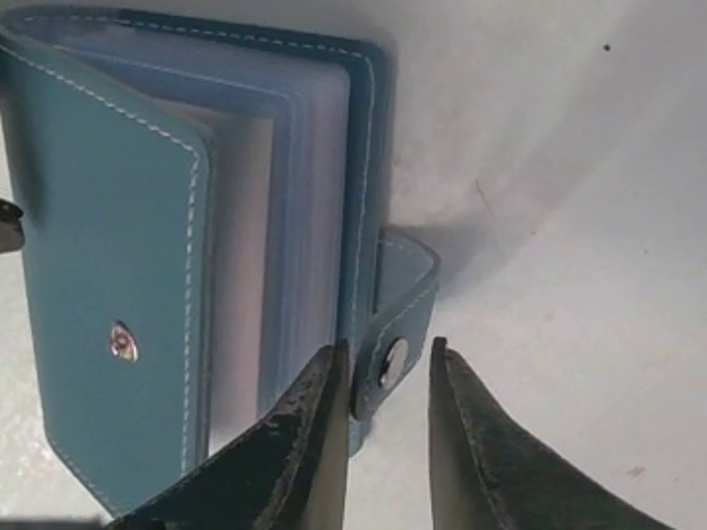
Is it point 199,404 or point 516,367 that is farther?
point 516,367

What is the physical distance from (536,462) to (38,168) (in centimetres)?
11.7

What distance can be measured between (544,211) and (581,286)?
0.02 m

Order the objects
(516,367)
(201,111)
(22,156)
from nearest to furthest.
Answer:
1. (201,111)
2. (22,156)
3. (516,367)

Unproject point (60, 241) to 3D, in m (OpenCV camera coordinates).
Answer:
(-0.057, -0.005, 0.169)

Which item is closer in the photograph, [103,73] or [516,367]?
[103,73]

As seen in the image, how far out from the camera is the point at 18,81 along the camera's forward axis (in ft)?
0.53

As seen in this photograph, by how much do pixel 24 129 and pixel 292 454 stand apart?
0.10 meters

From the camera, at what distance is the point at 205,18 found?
17.6 cm

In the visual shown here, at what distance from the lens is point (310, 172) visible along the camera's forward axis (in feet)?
0.49

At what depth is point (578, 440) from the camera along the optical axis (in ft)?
0.65

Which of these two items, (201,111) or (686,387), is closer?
(201,111)

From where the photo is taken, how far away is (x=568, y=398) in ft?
0.63

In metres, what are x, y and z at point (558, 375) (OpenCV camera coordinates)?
(0.046, 0.025, 0.190)

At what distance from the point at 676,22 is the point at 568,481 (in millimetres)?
98

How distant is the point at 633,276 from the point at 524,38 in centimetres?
5.4

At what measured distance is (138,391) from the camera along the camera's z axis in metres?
0.17

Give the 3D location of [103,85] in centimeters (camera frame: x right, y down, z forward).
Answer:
(-4.2, -3.0, 14.4)

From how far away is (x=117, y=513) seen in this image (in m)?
0.19

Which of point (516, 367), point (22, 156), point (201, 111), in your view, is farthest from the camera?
point (516, 367)

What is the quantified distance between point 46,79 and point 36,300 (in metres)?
0.05

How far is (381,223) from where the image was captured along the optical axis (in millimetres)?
183

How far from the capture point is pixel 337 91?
15.6cm
